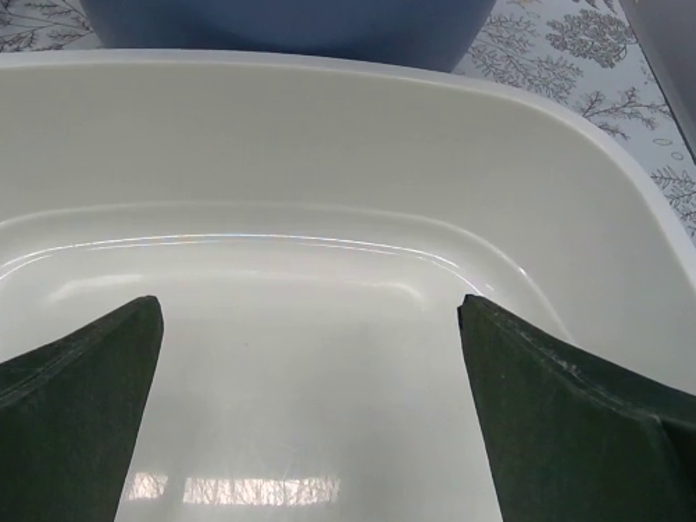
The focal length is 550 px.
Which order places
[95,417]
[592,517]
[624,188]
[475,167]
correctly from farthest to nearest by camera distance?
[475,167], [624,188], [95,417], [592,517]

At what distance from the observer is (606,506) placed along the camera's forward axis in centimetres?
8.0

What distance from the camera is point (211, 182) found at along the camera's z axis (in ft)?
0.71

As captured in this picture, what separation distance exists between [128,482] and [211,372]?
0.05 m

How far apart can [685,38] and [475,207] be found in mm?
283

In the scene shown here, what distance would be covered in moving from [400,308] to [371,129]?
76mm

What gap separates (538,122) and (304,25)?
0.295 ft

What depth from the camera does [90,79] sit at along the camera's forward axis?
176mm

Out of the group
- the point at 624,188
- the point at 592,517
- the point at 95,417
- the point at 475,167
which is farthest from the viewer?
the point at 475,167

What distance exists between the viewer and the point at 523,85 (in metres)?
0.32

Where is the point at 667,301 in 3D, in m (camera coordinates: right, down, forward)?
(0.098, 0.012, 0.174)

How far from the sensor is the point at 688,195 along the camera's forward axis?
0.985 ft

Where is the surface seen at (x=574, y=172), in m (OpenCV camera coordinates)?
(0.081, -0.032, 0.199)

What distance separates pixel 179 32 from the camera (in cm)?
19.3

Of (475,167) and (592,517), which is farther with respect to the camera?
(475,167)

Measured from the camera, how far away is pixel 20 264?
0.688ft

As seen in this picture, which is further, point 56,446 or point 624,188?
point 624,188

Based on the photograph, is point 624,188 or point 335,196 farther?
point 335,196

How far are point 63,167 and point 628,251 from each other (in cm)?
20.4

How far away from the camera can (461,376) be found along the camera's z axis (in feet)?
0.73

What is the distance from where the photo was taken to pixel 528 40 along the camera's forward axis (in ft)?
1.14

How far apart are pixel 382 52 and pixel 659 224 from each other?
4.42 inches

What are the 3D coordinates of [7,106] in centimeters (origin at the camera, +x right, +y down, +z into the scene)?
(-11.5, -5.2, 17.4)
